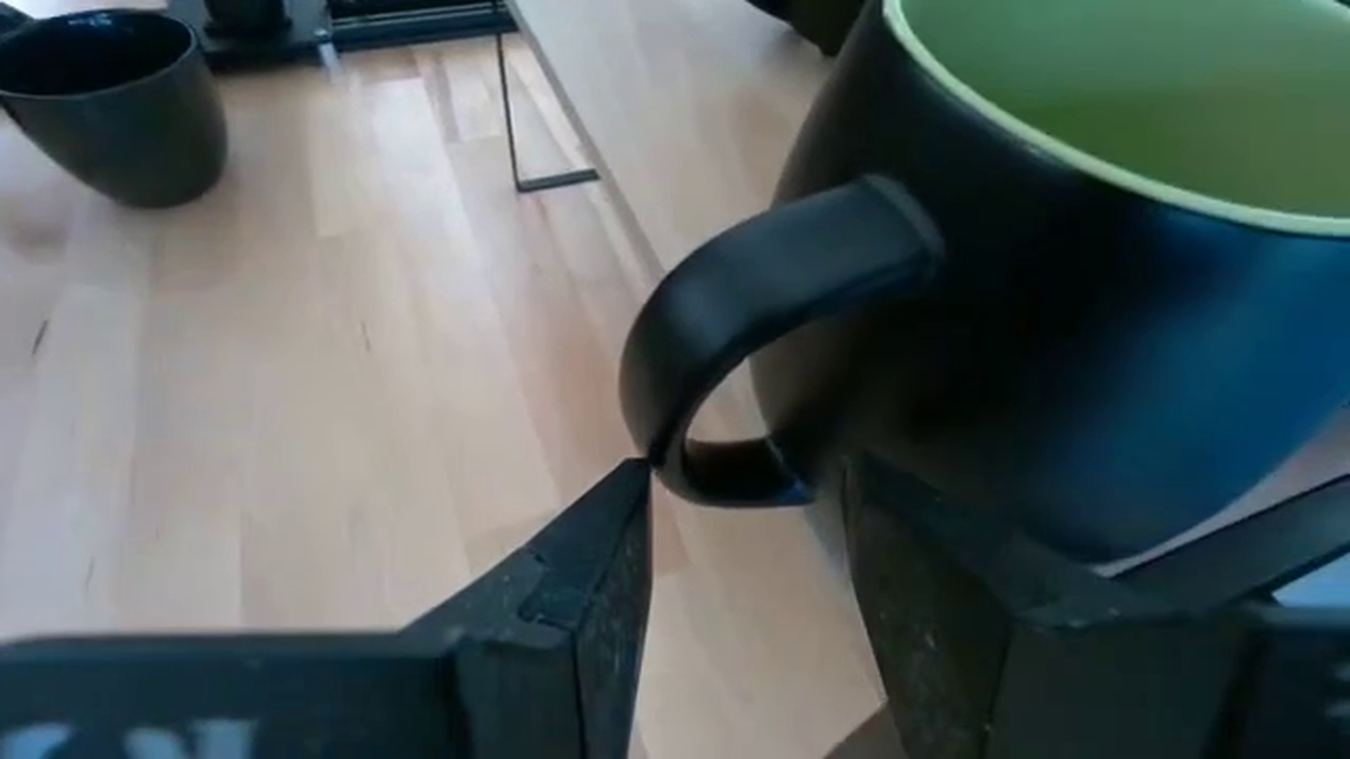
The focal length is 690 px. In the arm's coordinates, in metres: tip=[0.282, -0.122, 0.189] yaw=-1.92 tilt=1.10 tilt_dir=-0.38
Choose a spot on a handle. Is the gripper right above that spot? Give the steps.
Handle: at (836, 251)
Spot straight below the gripper: below the image
Offset right in the image ≈ 0.010 m
Offset up in the image ≈ 0.017 m
Image right, in the arm's axes = (cos(yaw), sin(yaw)) = (cos(-1.92), sin(-1.92)) = (-0.342, -0.940)
Image up, in the arm's axes = (-sin(yaw), cos(yaw)) = (0.940, -0.342)
Move = offset right * image right + offset up * image up = 0.010 * (-0.342, -0.940) + 0.017 * (0.940, -0.342) = (0.013, -0.015) m
Target = tip + move = (0.282, -0.122) + (0.013, -0.015) = (0.295, -0.137) m
Length of the move = sqrt(0.013^2 + (-0.015)^2) = 0.01985 m
Lined up (within 0.02 m)? 0.01985 < 0.02, so yes
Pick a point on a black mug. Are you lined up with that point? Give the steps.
Black mug: at (110, 98)
Spot straight below the gripper: below the image
Offset right in the image ≈ -0.317 m
Offset up in the image ≈ 0.305 m
Image right, in the arm's axes = (cos(yaw), sin(yaw)) = (cos(-1.92), sin(-1.92)) = (-0.342, -0.940)
Image up, in the arm's axes = (-sin(yaw), cos(yaw)) = (0.940, -0.342)
Move = offset right * image right + offset up * image up = -0.317 * (-0.342, -0.940) + 0.305 * (0.940, -0.342) = (0.395, 0.194) m
Target = tip + move = (0.282, -0.122) + (0.395, 0.194) = (0.677, 0.072) m
Length of the move = sqrt(0.395^2 + 0.194^2) = 0.440 m
Lined up (within 0.02 m)? 0.440 >= 0.02, so no
